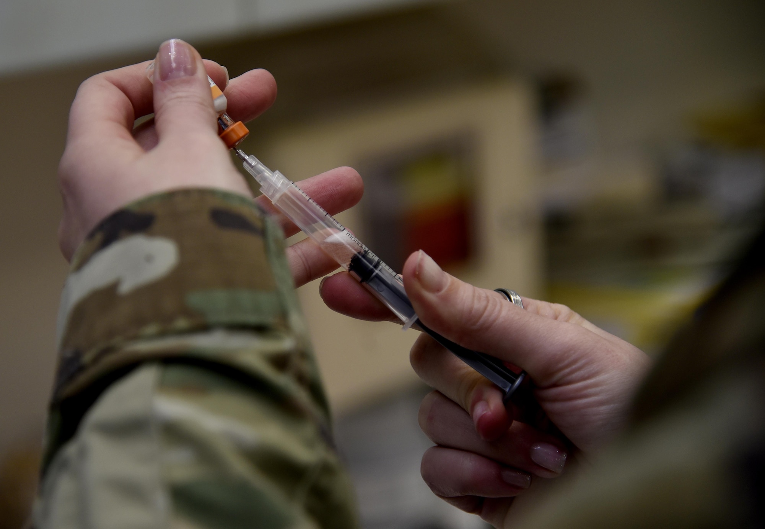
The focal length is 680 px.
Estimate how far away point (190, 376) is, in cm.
13.7
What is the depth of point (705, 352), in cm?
10.3
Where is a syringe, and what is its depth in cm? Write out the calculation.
Pixel: (365, 266)
Endpoints: (236, 153), (511, 392)
Size in pixels = sqrt((511 - 236)^2 + (392 - 153)^2) = 364 px
Actual size: about 11.8 cm
Depth = focal length * actual size / size in pixels = 680 * 11.8 / 364 = 22.0 cm
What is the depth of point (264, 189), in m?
0.220
